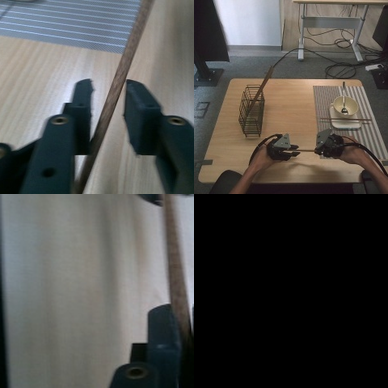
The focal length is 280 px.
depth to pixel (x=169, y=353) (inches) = 2.9
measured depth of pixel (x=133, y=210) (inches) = 8.2
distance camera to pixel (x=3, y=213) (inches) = 8.3
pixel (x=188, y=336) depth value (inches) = 3.6
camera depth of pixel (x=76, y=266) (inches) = 7.8
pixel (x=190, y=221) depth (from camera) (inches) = 8.0
